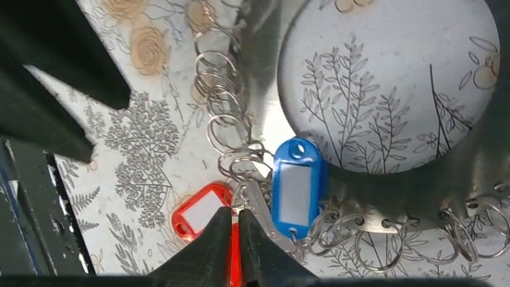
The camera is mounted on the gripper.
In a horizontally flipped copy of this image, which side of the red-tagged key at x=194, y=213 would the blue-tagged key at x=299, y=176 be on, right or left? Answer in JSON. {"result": "left"}
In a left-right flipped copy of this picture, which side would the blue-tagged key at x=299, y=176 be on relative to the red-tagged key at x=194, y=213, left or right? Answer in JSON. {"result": "left"}
